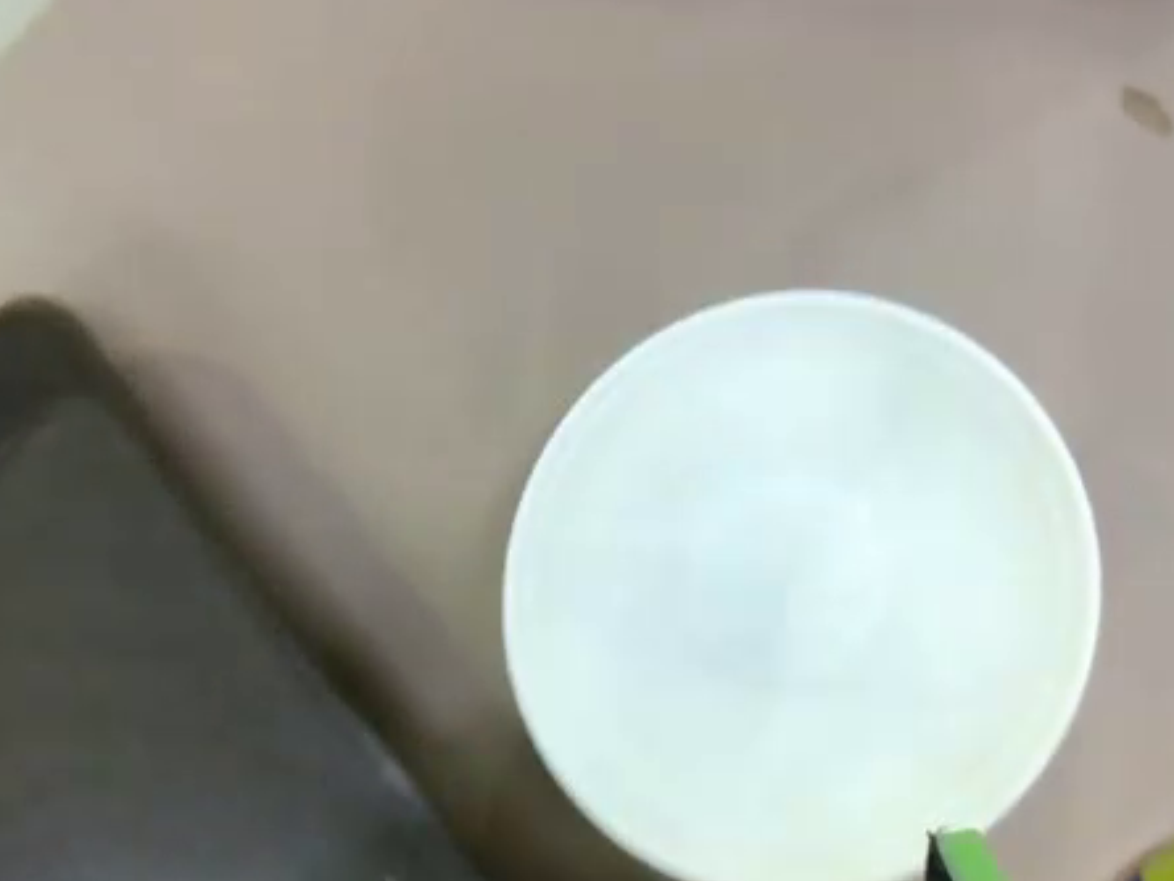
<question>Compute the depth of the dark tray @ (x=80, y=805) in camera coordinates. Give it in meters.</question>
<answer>0.228</answer>
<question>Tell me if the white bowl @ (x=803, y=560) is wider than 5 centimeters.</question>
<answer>Yes</answer>
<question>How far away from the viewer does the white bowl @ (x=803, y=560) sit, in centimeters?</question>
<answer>21.1</answer>
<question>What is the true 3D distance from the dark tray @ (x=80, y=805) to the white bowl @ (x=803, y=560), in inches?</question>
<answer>8.0</answer>
